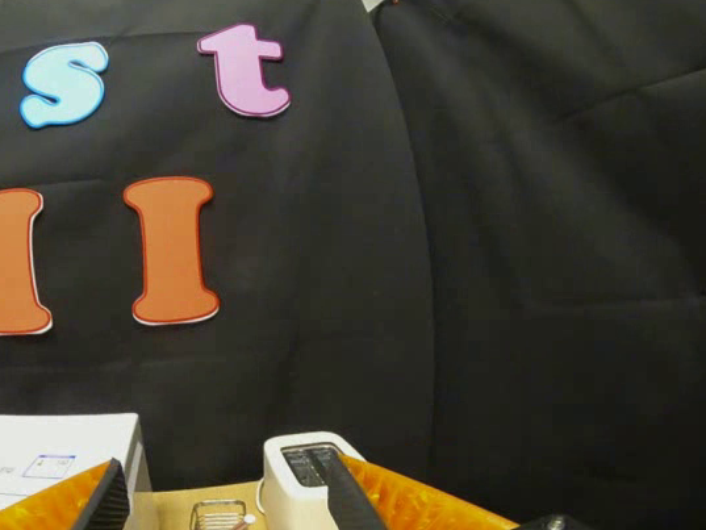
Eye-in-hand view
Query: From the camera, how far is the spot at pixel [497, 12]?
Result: It's roughly 76.8 centimetres from the lens.
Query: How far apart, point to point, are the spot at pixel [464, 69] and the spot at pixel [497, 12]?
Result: ~19.1 centimetres
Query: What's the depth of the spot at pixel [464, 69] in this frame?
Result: 87.8 centimetres, roughly.
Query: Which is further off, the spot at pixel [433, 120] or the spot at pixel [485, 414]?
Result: The spot at pixel [433, 120] is farther.
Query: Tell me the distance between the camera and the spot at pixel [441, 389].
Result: Around 92.2 centimetres.
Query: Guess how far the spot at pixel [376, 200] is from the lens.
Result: It's 91.2 centimetres away.
